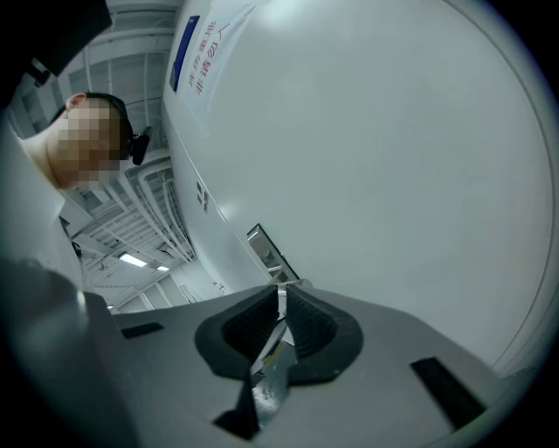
Prompt: What depth would a depth sensor at the camera report for pixel (392, 157)?
Response: 0.100 m

Prompt: What depth would a depth sensor at the camera report for pixel (201, 218)?
Response: 0.866 m

Prompt: What depth would a depth sensor at the camera report for pixel (219, 143)?
Response: 0.292 m

Prompt: What depth would a depth sensor at the camera report for pixel (328, 168)?
Response: 0.151 m

